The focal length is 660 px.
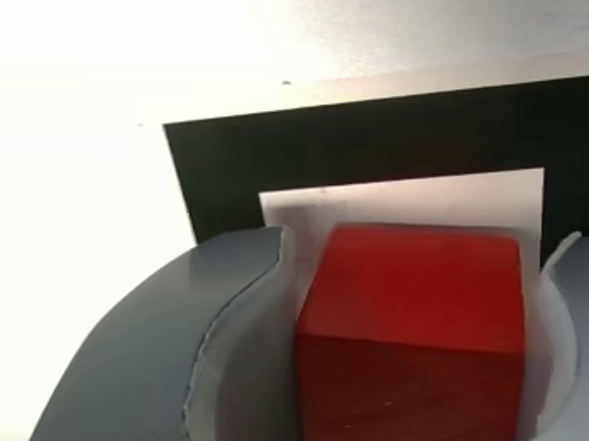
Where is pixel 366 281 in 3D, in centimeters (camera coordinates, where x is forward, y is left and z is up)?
(13.1, -1.4, -1.2)

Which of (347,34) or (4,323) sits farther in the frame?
(4,323)

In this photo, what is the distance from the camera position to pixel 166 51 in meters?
0.139

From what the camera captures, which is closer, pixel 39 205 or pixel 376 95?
pixel 376 95

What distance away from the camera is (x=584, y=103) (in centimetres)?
13.2

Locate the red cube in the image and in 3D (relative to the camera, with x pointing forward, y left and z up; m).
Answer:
(408, 348), at (0.115, -0.020, -0.023)

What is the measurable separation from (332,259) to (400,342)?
2.9 cm

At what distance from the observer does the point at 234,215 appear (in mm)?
155

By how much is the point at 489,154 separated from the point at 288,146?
42mm

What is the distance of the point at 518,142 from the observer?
0.451 ft

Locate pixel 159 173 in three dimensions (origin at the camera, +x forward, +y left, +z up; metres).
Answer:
(0.153, 0.031, 0.011)

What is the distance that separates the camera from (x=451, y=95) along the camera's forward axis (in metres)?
0.135

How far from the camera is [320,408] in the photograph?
0.406 ft

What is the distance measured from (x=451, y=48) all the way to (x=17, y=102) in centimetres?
9.3

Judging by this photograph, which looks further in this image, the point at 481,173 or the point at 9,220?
the point at 9,220

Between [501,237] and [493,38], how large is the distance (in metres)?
0.041

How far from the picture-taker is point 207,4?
0.133m

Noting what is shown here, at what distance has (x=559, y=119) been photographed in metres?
0.134
